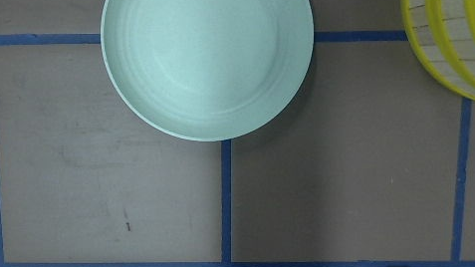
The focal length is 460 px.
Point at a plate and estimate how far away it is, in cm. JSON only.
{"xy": [207, 25], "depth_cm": 45.4}
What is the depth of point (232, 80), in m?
0.461
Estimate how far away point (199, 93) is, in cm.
46.2
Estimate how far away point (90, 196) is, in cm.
48.2
